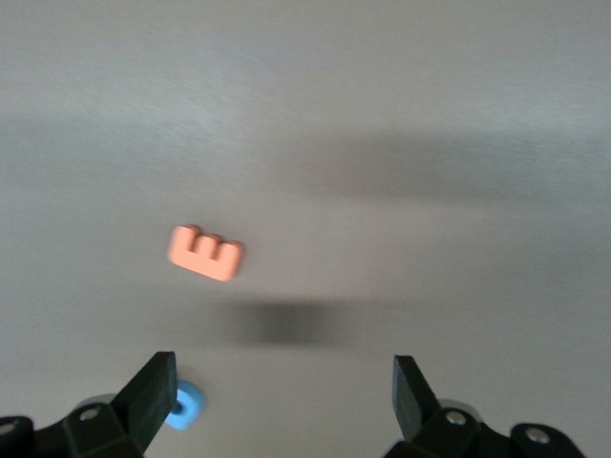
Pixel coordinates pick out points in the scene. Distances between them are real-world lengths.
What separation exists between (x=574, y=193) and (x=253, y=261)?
16.1 cm

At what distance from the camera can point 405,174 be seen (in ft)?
0.585

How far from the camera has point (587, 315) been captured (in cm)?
19.1

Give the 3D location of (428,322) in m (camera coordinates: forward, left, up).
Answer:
(0.196, -0.063, -0.047)

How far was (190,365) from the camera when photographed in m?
0.209

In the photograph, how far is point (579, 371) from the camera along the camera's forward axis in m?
0.199

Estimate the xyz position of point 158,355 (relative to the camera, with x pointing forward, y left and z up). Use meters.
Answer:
(0.143, 0.058, -0.047)

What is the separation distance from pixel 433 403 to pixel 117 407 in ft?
0.323

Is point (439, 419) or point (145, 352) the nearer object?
point (439, 419)

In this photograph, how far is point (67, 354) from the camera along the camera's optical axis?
0.211m

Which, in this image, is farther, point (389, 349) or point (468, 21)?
point (389, 349)

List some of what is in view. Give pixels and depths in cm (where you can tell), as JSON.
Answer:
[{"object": "blue letter", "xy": [183, 405]}, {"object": "orange letter", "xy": [205, 252], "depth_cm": 18.4}]

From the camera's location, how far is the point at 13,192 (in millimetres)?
190

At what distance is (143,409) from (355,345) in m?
0.113

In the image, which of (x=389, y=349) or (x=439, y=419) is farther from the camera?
(x=389, y=349)

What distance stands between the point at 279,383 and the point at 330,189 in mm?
113

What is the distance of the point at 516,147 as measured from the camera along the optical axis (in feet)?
0.569

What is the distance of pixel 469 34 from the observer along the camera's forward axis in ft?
0.536
